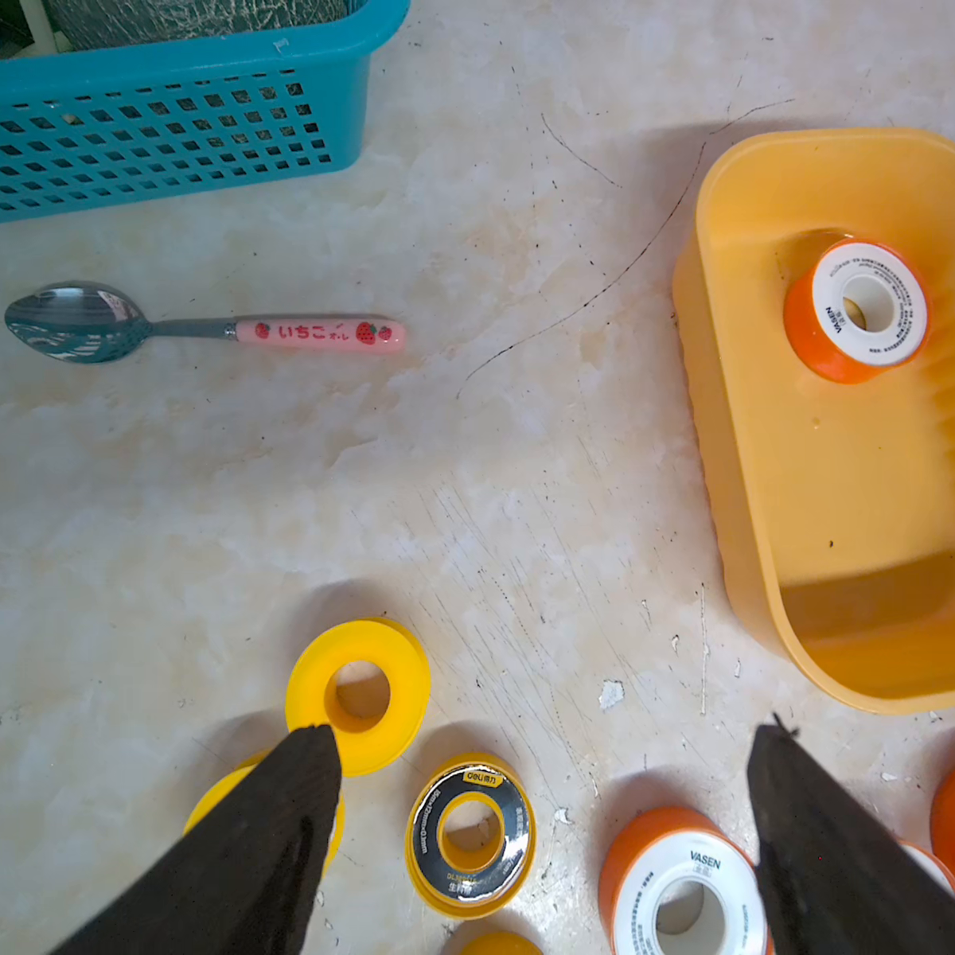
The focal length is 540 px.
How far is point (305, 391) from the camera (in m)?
0.265
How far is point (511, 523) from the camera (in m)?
0.265
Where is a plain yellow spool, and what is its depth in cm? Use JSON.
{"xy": [373, 741], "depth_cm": 21.9}
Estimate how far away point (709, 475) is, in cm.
26.4
